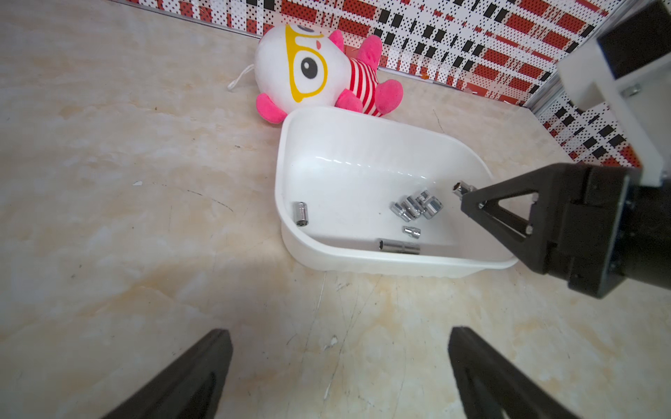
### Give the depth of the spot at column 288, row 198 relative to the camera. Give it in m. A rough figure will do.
Approx. 0.25 meters

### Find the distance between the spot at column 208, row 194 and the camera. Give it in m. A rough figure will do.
Approx. 0.23 meters

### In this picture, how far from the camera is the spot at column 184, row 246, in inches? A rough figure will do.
Approx. 8 inches

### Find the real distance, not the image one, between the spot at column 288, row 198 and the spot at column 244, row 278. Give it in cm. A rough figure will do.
Approx. 9 centimeters

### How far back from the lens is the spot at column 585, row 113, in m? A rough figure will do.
Approx. 0.59 meters

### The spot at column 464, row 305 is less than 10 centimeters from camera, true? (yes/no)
No

